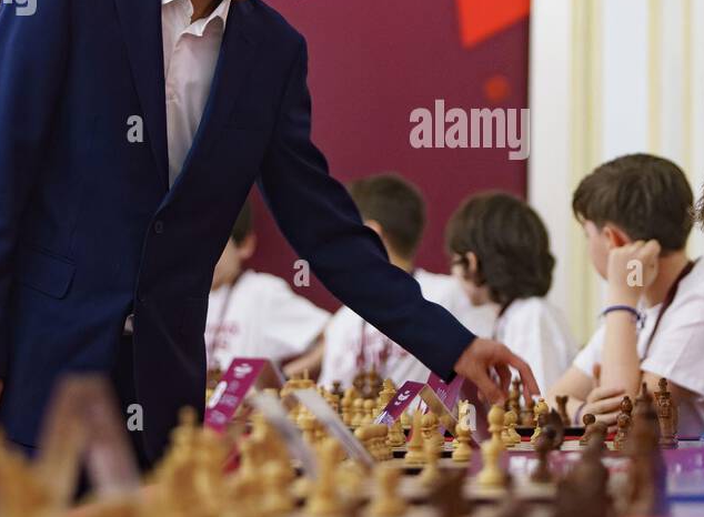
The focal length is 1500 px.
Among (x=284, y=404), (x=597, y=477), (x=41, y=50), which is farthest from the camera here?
(x=284, y=404)

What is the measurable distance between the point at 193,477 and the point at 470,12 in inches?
237

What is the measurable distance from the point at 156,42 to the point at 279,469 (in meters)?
0.91

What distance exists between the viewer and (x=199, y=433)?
6.98 ft

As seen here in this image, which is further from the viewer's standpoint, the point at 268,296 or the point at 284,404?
the point at 268,296

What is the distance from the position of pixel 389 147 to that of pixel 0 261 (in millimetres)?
5283

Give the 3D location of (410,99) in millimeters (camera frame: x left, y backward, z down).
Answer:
(-296, -7590, -811)

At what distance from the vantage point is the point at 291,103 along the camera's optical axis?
2.84m

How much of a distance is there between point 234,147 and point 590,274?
475 cm

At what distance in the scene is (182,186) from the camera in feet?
8.19

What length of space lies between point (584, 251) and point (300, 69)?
4.52 meters

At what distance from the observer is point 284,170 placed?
2881mm

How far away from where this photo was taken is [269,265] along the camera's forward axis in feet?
25.1

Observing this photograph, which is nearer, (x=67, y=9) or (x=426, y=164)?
(x=67, y=9)

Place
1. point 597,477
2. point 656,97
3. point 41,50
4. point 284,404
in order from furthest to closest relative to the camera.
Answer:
1. point 656,97
2. point 284,404
3. point 41,50
4. point 597,477

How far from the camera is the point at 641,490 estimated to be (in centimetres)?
186

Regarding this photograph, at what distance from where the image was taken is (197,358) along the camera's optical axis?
2.66 meters

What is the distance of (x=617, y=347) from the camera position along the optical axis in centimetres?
372

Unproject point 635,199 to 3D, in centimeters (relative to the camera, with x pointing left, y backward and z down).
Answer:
(-76, -398, -16)

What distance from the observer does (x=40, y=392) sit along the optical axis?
8.12ft

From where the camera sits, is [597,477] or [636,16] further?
[636,16]

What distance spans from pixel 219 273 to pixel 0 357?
4.31 meters

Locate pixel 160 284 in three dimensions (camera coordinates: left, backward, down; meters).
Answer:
(0.32, -2.51, 0.04)
